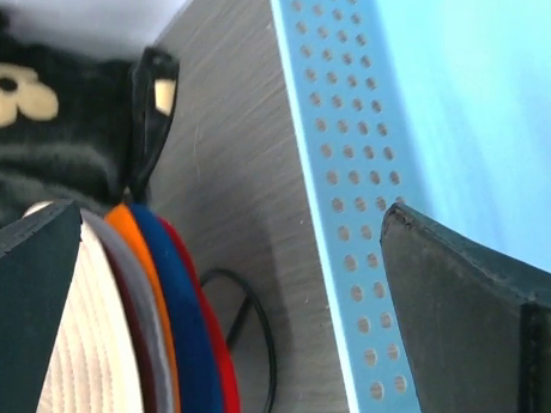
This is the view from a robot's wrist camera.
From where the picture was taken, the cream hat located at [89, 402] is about 13 inches away.
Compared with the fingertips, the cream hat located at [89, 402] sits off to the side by 4 inches to the left.
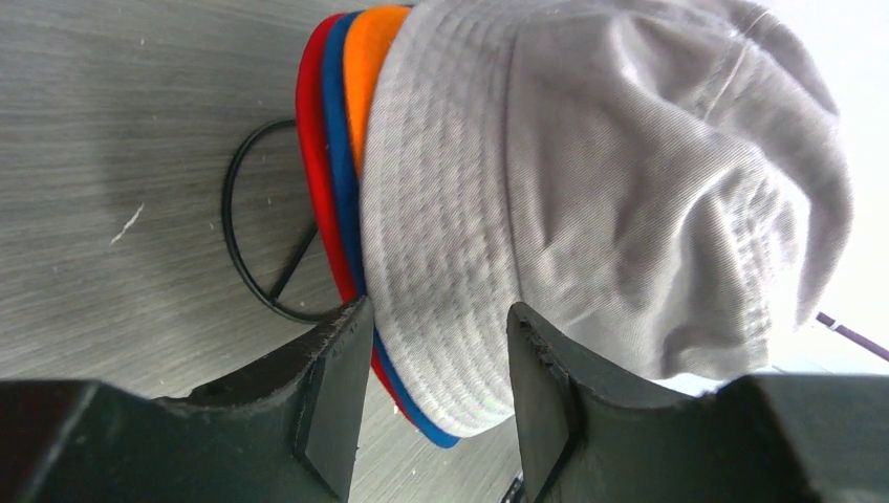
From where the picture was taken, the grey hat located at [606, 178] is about 6 inches away.
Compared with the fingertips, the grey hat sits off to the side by 2 inches to the right.
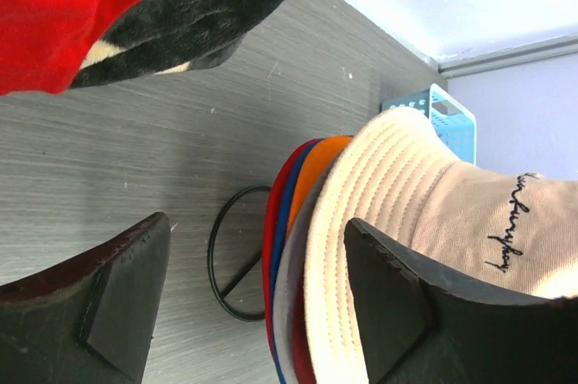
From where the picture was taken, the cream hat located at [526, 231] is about 8 inches away.
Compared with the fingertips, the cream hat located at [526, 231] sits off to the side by 6 inches to the right.
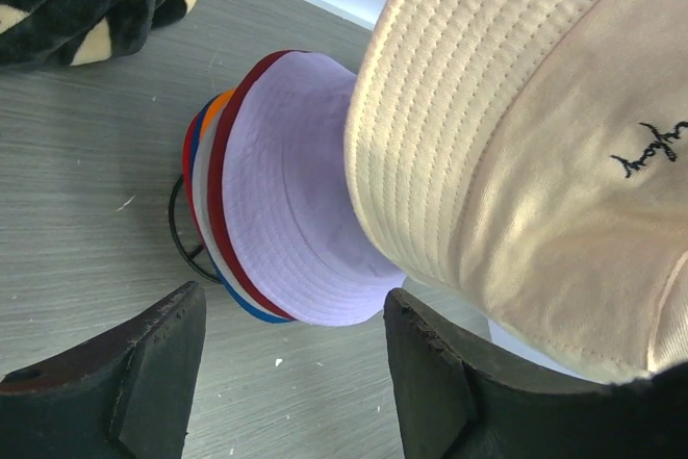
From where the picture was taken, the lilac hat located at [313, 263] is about 13 inches away.
